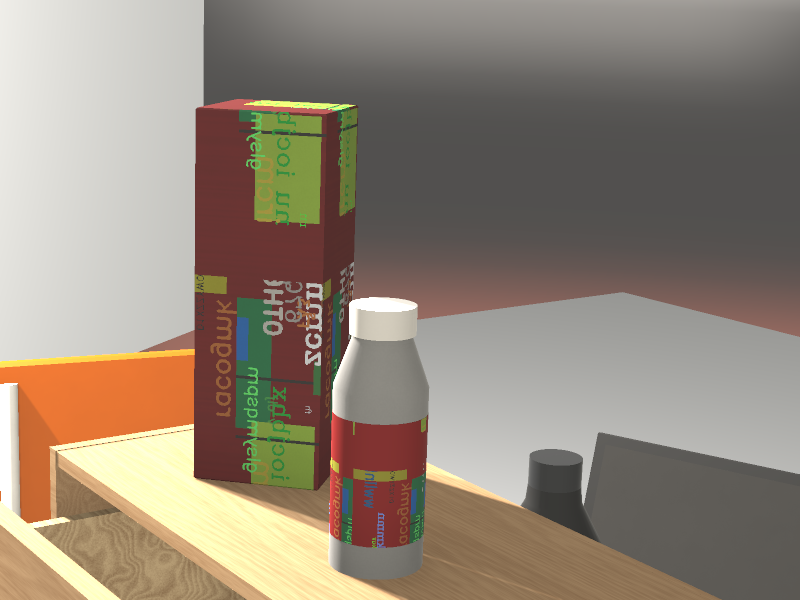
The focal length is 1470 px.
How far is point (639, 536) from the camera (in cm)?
119.2
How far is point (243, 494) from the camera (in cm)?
75.7
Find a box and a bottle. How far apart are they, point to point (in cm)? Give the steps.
Box: pixel (271, 286), depth ≈ 74.9 cm
Bottle: pixel (379, 444), depth ≈ 64.1 cm
Gap across the image ≈ 9.0 cm
Depth gap = 74.9 − 64.1 = 10.8 cm
Distance = √(gap across the image² + depth gap²) = √(9.0² + 10.8²) = 14.1 cm
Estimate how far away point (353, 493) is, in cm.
64.9
